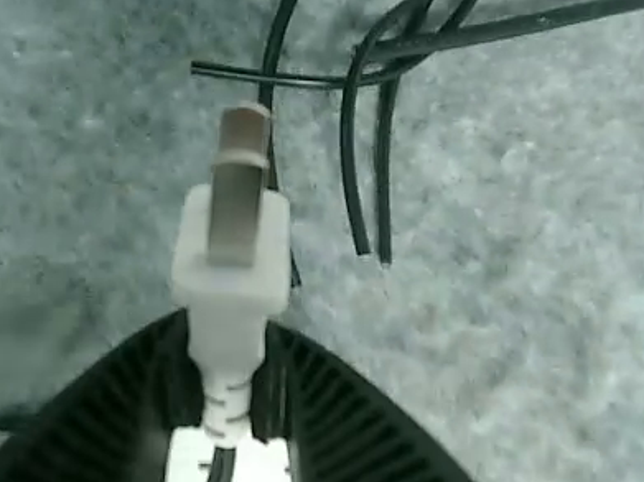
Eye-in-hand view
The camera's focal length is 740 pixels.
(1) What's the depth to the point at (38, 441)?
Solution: 0.092 m
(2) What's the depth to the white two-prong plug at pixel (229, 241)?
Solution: 0.090 m
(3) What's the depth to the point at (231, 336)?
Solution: 0.102 m
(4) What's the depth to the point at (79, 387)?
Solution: 0.103 m
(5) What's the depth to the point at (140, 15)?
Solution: 0.200 m
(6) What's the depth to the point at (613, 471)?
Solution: 0.210 m
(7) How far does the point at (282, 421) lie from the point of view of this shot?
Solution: 0.113 m
